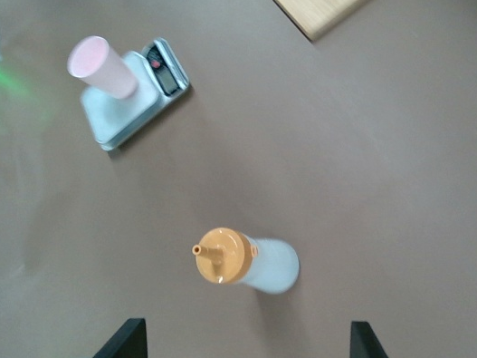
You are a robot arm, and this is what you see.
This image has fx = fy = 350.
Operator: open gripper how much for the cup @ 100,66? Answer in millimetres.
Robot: 67 mm
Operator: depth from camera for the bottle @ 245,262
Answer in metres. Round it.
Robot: 0.33 m
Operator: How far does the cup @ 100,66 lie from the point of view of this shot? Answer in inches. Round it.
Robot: 21 in
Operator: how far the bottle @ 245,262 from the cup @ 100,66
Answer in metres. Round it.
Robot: 0.42 m
